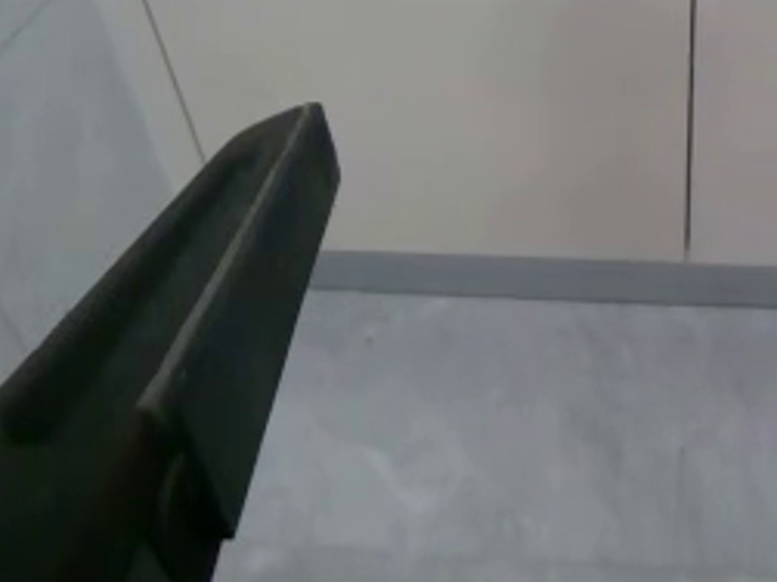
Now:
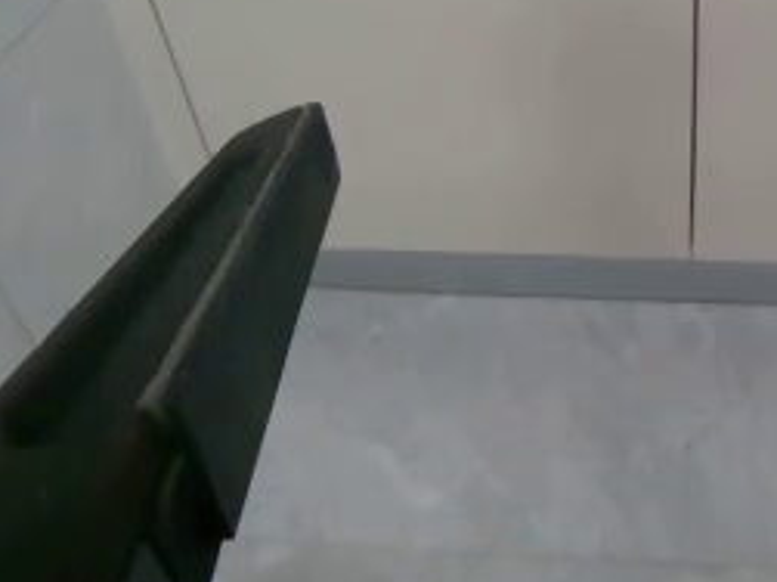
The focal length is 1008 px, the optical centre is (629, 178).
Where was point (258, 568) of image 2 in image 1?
[251, 571]
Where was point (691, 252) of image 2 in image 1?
[686, 254]
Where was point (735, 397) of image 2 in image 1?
[730, 401]
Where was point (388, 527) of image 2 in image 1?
[381, 531]
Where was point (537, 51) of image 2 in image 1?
[532, 52]
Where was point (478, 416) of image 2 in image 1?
[472, 419]
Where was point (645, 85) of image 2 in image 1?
[641, 87]
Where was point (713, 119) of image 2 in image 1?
[709, 122]
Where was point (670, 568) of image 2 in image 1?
[664, 572]
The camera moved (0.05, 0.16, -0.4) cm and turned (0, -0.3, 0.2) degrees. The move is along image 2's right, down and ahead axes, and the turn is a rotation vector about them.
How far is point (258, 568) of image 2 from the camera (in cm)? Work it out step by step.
In image 1: (251, 571)
Lens distortion: small
Without the rotation = (251, 571) rotated by (0, 0.3, -0.2) degrees = (258, 572)
Shift in y = 572 - 568 = 4 px, too small to triangulate
Depth ≈ 82.5 cm
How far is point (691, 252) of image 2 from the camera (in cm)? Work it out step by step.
In image 1: (686, 254)
Lens distortion: small
Without the rotation = (686, 254) rotated by (0, 0.3, -0.2) degrees = (692, 254)
Shift in y = 254 - 252 = 2 px, too small to triangulate
Depth ≈ 90.9 cm
